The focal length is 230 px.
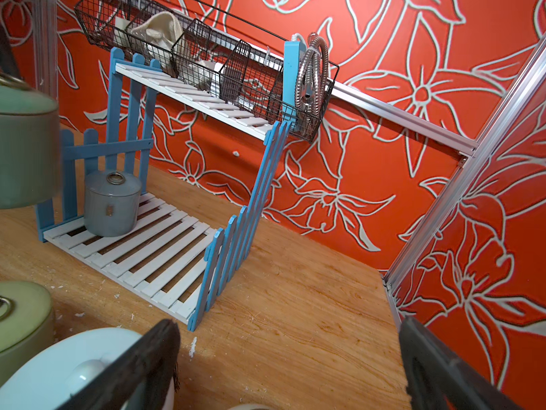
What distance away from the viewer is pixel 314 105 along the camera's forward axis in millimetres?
425

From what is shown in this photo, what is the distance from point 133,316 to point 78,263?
0.13m

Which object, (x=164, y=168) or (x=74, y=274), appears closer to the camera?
(x=74, y=274)

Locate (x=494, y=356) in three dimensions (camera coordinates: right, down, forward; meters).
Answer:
(0.357, 0.227, 0.351)

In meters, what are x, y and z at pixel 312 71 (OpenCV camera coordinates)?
(0.072, -0.226, 0.409)

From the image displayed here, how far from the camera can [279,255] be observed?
583 mm

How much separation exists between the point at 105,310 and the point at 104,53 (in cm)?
69.0

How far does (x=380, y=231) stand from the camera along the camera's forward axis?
2.191 feet

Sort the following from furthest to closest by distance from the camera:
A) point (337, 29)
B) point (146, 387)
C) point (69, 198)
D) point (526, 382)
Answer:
point (337, 29) > point (69, 198) > point (526, 382) > point (146, 387)

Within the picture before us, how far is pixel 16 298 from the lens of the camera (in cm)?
23.2

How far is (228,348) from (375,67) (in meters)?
0.63

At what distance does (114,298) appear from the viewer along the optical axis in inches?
14.26

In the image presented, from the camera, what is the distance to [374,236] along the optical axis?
0.68 meters

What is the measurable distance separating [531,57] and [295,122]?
0.52 meters

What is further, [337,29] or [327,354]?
[337,29]

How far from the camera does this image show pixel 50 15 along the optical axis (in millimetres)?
665

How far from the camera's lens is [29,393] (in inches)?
6.80

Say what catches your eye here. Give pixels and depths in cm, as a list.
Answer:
- grey-blue canister [112,204]: 39.7 cm
